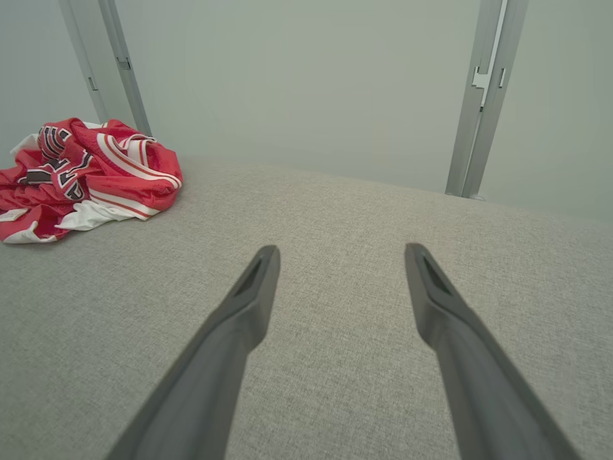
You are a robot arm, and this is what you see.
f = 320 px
Prompt: The spot at (304, 196) vs the spot at (321, 337): how much deeper into the scene is the first?
Response: approximately 170 millimeters

Prompt: From the camera, how far is the spot at (476, 107)?
Response: approximately 565 millimeters

Prompt: Determine whether the spot at (509, 144) is located at a distance greater than 280 millimeters from the camera. Answer yes or no.
Response: yes

Prompt: Which one is closer to the lens, the spot at (207, 416) or the spot at (55, 340), in this image?
Response: the spot at (207, 416)

Prompt: Depth to the spot at (367, 369), please.
Response: approximately 203 millimeters

